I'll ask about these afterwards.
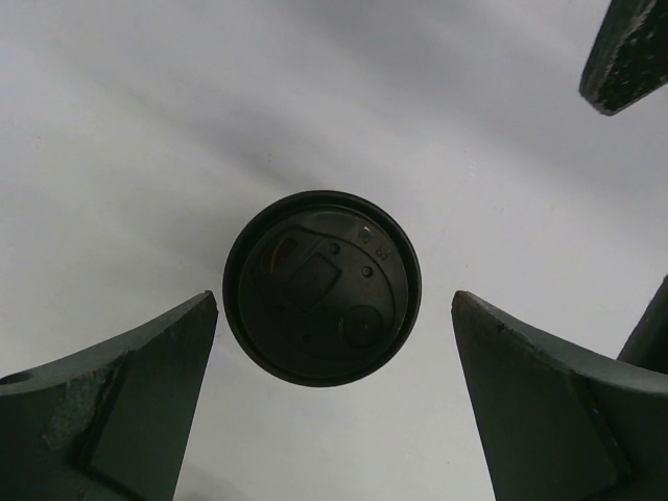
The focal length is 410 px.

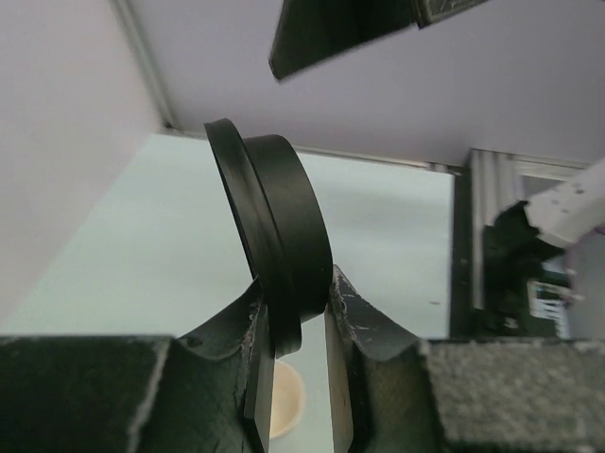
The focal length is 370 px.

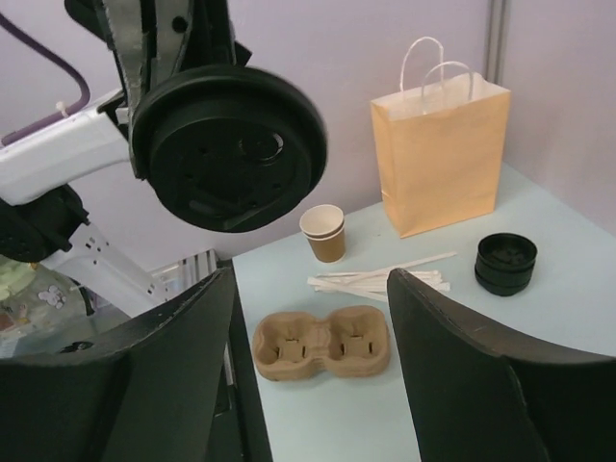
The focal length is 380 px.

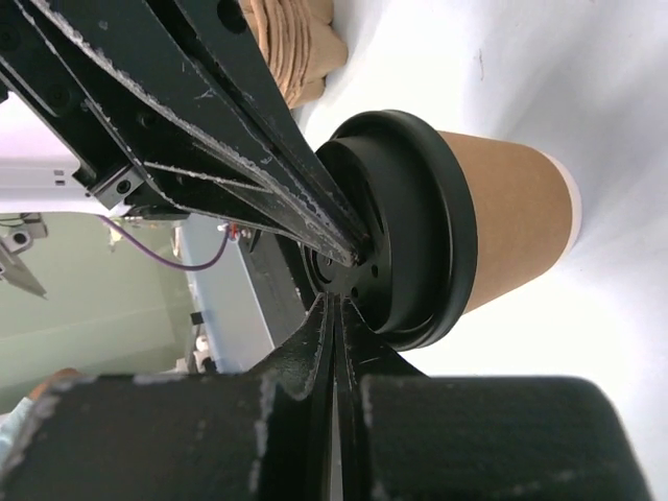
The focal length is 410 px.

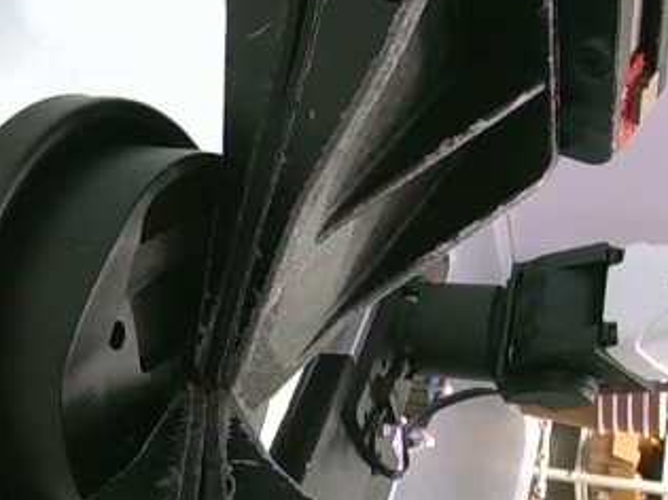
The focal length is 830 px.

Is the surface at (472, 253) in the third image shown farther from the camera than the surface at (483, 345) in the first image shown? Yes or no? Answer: Yes
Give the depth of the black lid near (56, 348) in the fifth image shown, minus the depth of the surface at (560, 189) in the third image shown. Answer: -0.663 m
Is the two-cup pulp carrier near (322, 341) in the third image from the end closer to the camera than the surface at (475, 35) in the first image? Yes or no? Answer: No
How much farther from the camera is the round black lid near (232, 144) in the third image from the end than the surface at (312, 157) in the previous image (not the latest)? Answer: 0.035 m
